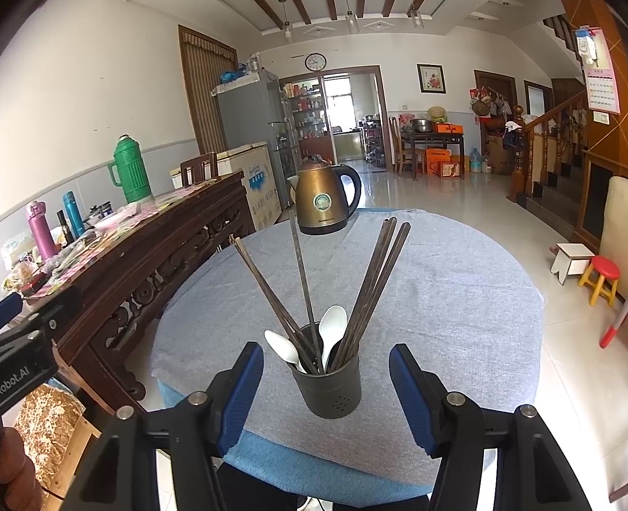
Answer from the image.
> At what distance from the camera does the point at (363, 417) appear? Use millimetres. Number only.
269
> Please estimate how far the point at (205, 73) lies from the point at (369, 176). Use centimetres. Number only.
299.2
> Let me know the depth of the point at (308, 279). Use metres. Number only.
0.574
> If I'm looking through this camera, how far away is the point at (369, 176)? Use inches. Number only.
165.8
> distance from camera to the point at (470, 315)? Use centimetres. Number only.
38.1
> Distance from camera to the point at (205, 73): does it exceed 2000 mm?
Yes.
